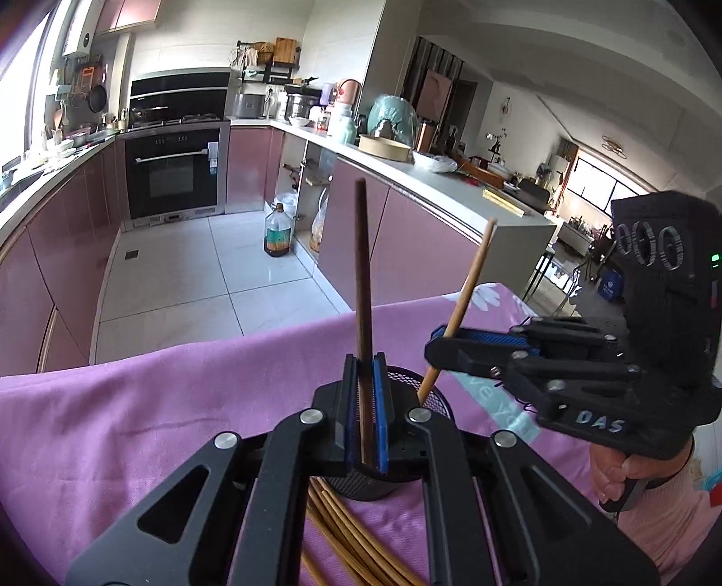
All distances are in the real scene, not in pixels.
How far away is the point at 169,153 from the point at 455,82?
362.1 centimetres

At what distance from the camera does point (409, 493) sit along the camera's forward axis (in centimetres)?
20.7

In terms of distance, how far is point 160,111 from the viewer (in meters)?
1.35

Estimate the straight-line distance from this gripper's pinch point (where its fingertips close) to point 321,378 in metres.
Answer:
0.18

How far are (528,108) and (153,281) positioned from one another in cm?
580.3

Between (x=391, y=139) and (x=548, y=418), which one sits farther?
(x=391, y=139)

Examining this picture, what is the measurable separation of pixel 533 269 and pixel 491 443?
3.953ft

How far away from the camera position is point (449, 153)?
87.11 inches

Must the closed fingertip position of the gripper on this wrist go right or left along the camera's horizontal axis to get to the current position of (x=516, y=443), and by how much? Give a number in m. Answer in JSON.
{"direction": "right", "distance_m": 0.046}

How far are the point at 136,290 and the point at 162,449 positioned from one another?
4.848 feet

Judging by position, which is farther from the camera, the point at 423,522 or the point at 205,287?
the point at 205,287

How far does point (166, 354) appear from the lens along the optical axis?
9.51 inches

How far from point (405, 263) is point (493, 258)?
0.31 m

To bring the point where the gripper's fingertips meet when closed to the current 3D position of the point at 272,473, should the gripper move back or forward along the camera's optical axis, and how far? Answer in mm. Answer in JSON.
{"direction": "back", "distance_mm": 75}

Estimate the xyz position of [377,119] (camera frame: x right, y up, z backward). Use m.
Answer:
(0.086, 0.971, -1.356)

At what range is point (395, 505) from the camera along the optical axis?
195mm

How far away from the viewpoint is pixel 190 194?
68.48 inches

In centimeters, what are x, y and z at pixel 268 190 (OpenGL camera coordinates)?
(-77.5, 82.7, -209.0)

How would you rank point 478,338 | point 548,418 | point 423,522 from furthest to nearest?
point 423,522 → point 478,338 → point 548,418

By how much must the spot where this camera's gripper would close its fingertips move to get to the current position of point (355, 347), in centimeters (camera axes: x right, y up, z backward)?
(-0.9, -3.3, -20.2)

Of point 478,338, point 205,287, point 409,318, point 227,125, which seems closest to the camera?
point 478,338

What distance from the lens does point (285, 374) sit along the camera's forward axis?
28.0 centimetres

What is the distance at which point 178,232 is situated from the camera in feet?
5.51

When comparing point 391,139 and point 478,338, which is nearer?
point 478,338

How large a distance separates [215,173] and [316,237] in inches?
40.82

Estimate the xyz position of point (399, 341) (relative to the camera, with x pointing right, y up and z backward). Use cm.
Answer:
(4.9, -6.7, -36.1)

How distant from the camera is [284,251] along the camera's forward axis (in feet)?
5.66
